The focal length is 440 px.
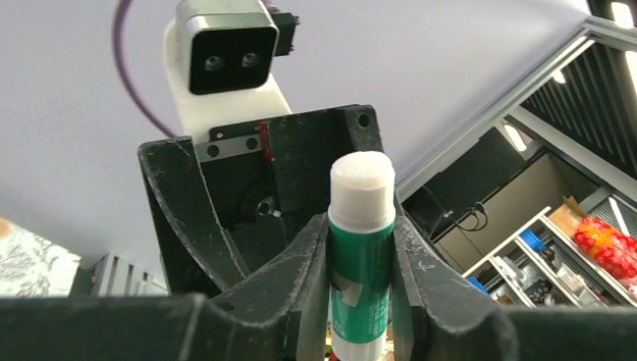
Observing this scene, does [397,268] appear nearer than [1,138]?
Yes

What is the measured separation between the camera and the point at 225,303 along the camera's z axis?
3.26 inches

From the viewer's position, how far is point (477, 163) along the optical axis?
959 mm

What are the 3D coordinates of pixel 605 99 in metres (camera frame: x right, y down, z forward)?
(2.532, -0.714, 3.579)

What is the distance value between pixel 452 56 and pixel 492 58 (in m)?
0.087

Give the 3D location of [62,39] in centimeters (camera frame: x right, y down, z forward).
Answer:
(-33.5, -18.7, 60.8)

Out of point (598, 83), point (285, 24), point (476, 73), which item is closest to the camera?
point (285, 24)

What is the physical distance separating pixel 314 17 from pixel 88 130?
1.223 ft

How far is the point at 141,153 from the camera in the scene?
0.191 metres

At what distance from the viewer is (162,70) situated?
65.7 cm

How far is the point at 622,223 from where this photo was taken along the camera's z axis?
154.16 inches

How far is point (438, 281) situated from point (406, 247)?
23mm

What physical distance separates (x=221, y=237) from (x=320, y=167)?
72 millimetres

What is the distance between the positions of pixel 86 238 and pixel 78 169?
0.129m

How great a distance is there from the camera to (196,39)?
201mm

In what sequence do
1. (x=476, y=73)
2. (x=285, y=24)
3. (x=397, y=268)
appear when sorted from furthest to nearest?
1. (x=476, y=73)
2. (x=285, y=24)
3. (x=397, y=268)

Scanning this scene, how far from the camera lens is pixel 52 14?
0.591 m

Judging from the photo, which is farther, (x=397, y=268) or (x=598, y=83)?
(x=598, y=83)

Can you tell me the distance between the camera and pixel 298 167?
0.236m

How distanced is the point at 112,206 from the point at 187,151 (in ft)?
2.038

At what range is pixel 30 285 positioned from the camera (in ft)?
2.074

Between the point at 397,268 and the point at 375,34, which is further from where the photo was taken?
the point at 375,34

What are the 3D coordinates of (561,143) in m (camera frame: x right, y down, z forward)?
(2.660, -0.406, 4.531)
